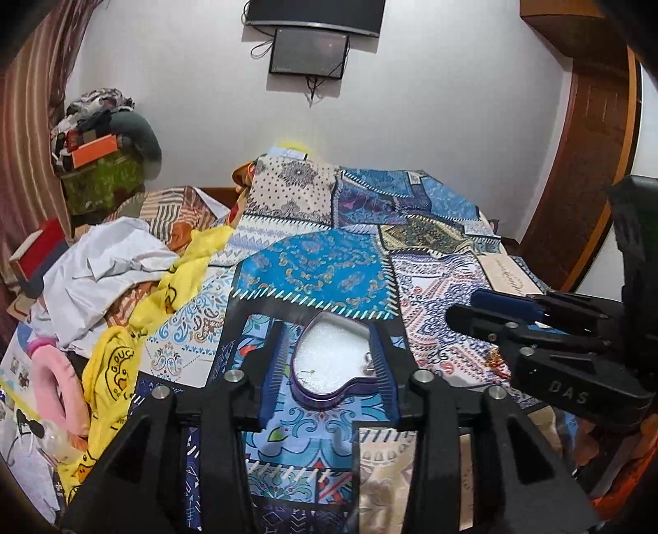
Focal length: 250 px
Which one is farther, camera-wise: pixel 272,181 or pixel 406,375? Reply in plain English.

Of the pair pixel 272,181 and pixel 406,375, the one farther out is pixel 272,181.

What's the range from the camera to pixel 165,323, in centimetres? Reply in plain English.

The distance between the lens and pixel 165,323 is 27 cm.

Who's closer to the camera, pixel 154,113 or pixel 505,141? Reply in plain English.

Measured from the camera, the closer of pixel 154,113 and pixel 505,141 is pixel 154,113.

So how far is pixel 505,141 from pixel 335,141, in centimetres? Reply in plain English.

The straight-line distance between pixel 505,141 and pixel 335,141 is 127 cm.

